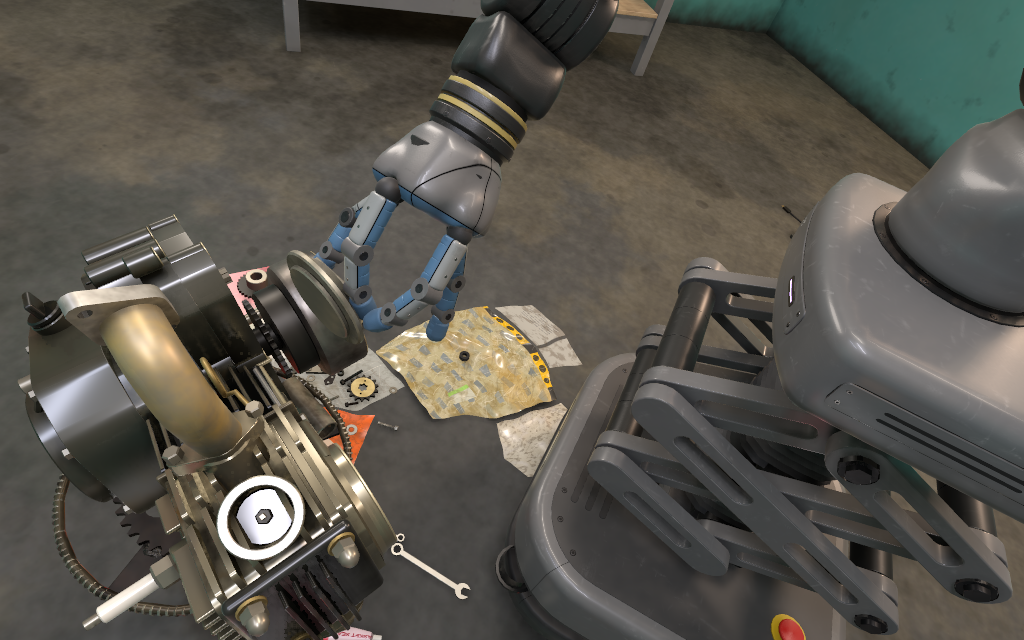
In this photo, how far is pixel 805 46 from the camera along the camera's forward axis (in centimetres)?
287.9

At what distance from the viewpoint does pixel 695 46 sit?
271.0 centimetres

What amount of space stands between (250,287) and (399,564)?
64.5cm

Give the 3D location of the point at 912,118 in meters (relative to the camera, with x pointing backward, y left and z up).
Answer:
(-2.440, -1.773, 0.892)

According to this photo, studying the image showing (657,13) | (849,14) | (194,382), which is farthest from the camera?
(849,14)

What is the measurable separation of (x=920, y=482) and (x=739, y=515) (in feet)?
0.575

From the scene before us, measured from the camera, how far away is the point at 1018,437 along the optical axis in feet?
1.153

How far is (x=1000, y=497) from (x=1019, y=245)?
175 millimetres

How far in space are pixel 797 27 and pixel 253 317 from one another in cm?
336.6

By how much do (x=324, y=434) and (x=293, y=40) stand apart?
1649 mm

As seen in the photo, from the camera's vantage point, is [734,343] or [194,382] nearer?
[194,382]

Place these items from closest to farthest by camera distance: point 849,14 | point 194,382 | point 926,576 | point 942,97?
point 194,382
point 926,576
point 942,97
point 849,14

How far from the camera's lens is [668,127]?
2.086 meters

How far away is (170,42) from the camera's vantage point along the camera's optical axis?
1.689m

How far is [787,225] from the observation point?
71.98 inches

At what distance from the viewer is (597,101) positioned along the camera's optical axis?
209.0 cm

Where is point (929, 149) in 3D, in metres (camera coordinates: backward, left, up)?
(-2.390, -1.811, 0.739)

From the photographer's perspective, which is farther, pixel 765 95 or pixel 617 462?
pixel 765 95

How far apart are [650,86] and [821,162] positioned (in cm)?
74.7

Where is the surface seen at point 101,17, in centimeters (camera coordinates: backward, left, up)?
(-169.1, 125.9, 92.8)

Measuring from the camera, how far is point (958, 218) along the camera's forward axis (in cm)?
40.4

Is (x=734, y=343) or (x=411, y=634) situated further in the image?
(x=734, y=343)

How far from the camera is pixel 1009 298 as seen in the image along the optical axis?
0.408 m
